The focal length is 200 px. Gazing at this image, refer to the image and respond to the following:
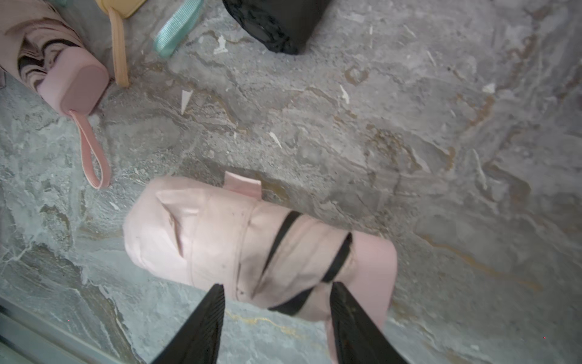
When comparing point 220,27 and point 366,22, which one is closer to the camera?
point 366,22

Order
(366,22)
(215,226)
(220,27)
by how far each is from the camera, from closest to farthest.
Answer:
(215,226)
(366,22)
(220,27)

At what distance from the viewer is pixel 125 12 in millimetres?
177

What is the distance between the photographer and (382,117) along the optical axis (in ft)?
0.441

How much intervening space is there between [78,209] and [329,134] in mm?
243

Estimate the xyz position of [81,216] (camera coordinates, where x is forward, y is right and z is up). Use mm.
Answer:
(196, -192, -34)

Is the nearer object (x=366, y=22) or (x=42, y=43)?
(x=366, y=22)

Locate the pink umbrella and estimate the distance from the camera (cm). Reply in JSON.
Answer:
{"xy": [220, 239], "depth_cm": 11.2}

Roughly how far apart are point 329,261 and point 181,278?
8.6 centimetres

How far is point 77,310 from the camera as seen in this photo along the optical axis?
0.196m

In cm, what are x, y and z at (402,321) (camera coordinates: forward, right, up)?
(13.0, 7.9, -8.5)

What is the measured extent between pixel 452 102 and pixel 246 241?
0.146 m

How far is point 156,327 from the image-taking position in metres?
0.174

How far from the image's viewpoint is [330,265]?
0.343 feet

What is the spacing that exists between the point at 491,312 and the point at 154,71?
0.951ft

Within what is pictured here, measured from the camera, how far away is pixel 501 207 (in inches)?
4.67

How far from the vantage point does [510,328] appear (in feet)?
0.384

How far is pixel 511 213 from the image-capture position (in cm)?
11.8
